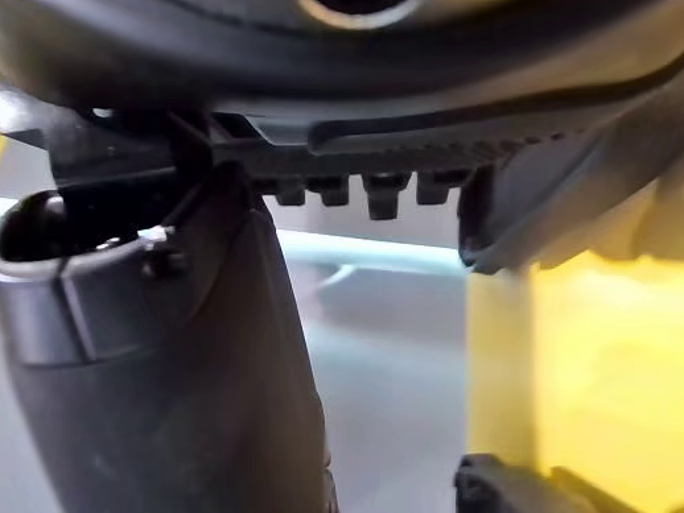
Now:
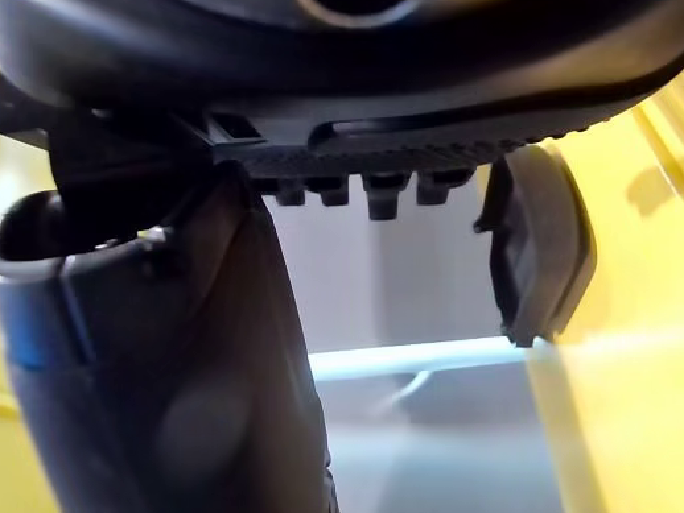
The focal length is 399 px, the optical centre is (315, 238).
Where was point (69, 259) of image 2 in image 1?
on the gripper
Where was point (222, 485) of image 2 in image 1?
on the gripper
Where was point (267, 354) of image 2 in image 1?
on the gripper
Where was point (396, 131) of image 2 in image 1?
on the gripper
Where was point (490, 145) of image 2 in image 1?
on the gripper
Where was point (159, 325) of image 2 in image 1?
on the gripper
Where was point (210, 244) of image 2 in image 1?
on the gripper
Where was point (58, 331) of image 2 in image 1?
on the gripper
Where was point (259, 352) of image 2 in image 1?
on the gripper
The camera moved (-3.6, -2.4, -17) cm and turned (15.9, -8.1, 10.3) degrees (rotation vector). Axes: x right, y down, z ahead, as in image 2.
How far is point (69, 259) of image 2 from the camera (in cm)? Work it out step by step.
Same point in image 1: it moves with the camera, so can't triangulate
Depth ≈ 5.2 cm
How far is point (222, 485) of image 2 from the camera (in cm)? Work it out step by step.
Same point in image 1: it moves with the camera, so can't triangulate
Depth ≈ 6.4 cm
